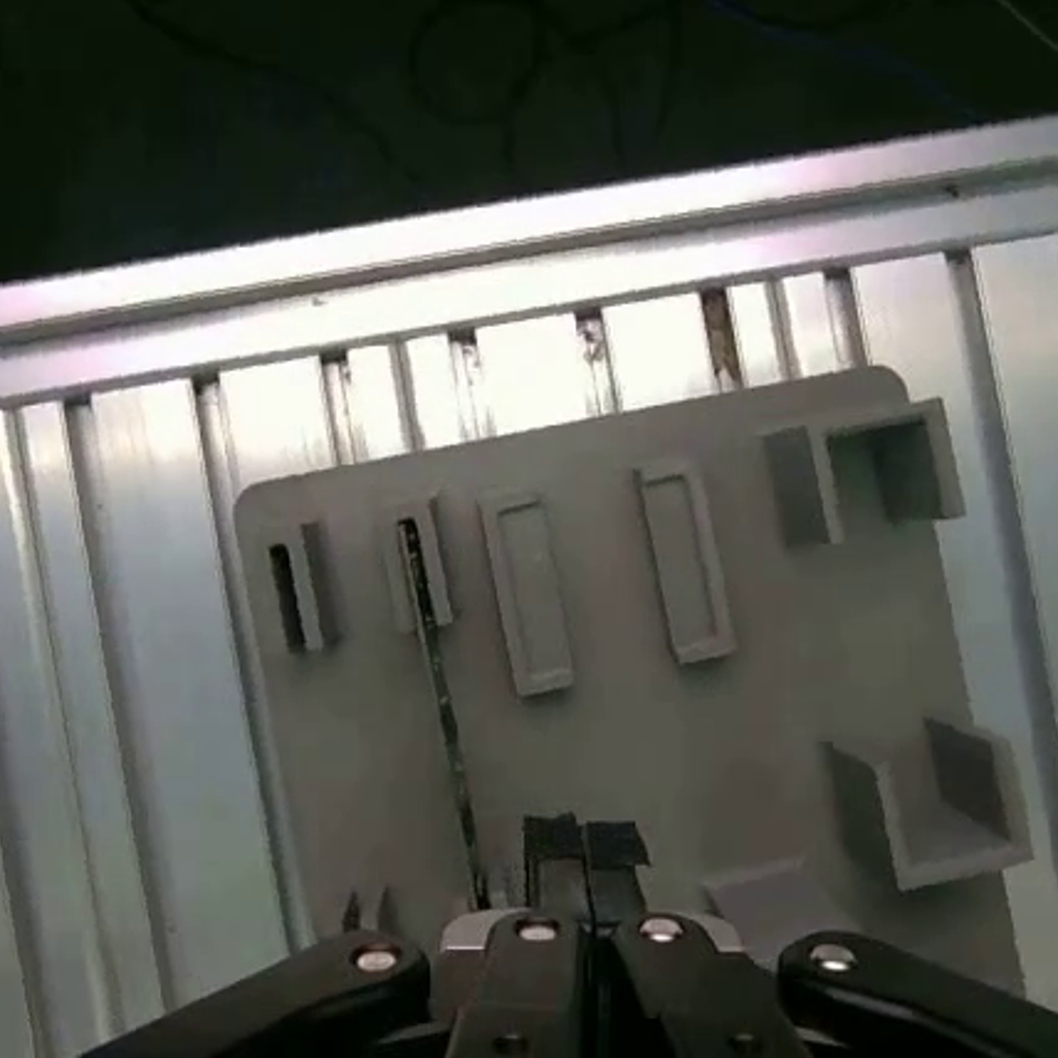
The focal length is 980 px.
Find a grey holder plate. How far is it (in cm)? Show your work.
Pixel: (695, 611)
Opposite edges: (291, 798), (961, 670)
Apparent size = √((961 - 291)² + (798 - 670)²) = 682 px
Actual size ≈ 20.6 cm
Depth = focal length × actual size / apparent size = 980 × 20.6 / 682 = 29.6 cm
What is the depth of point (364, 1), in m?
1.129
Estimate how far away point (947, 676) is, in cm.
29.7
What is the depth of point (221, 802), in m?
0.296
